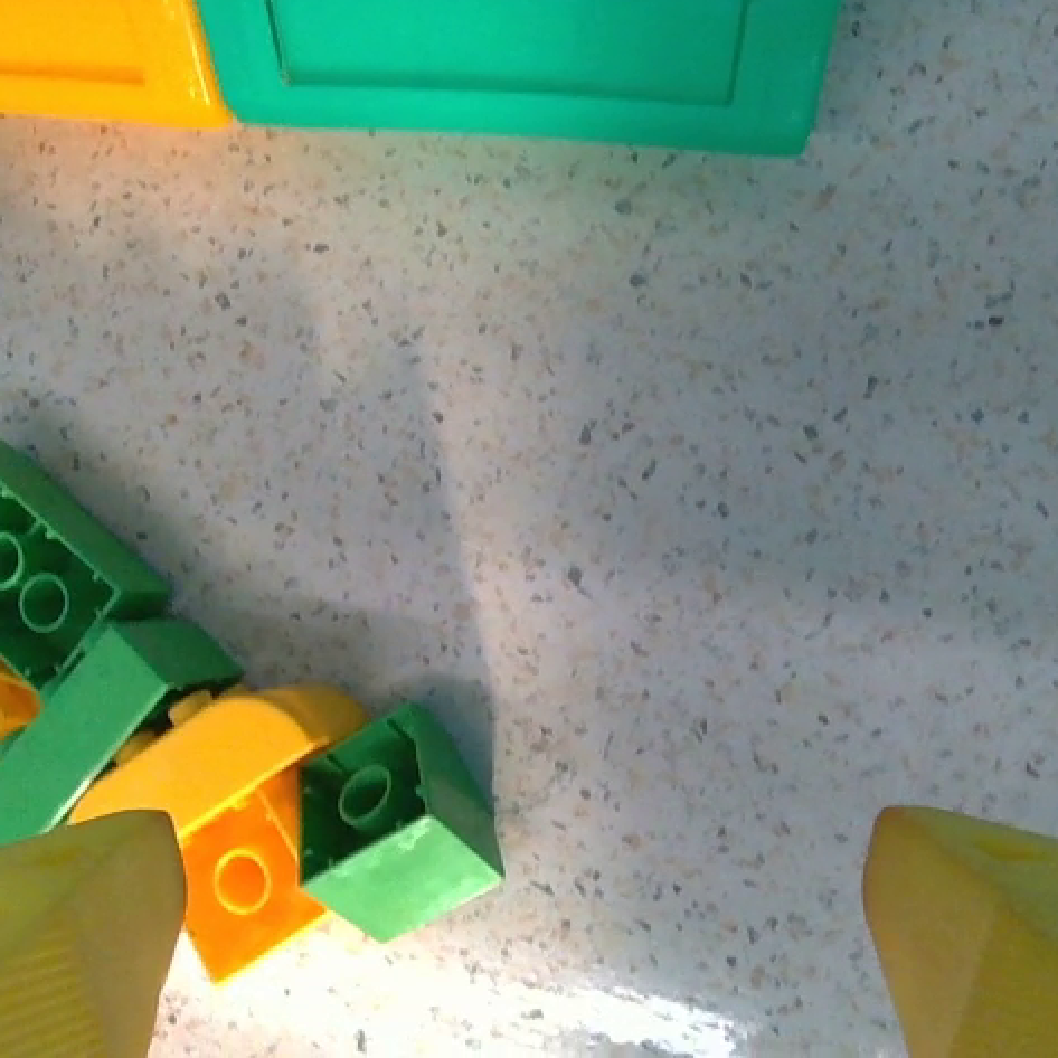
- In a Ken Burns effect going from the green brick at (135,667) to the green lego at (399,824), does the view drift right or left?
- Right
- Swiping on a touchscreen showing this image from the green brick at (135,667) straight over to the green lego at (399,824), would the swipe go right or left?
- Right
